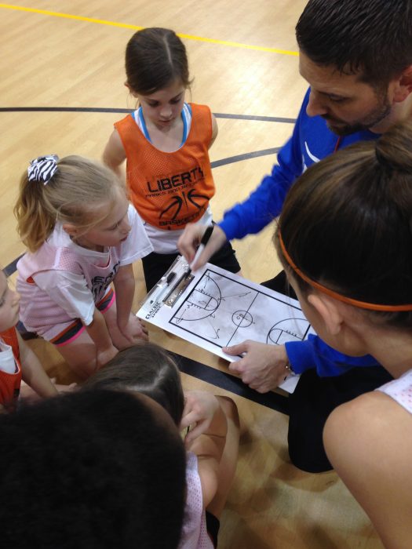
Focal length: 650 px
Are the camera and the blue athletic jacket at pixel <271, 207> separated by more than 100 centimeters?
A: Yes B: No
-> A: Yes
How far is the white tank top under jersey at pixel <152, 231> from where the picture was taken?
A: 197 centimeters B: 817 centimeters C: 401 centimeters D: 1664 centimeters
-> A: 197 centimeters
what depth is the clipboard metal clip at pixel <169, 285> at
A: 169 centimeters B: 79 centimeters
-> A: 169 centimeters
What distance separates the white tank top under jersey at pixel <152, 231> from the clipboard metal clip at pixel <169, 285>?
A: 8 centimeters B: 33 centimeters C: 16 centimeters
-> B: 33 centimeters
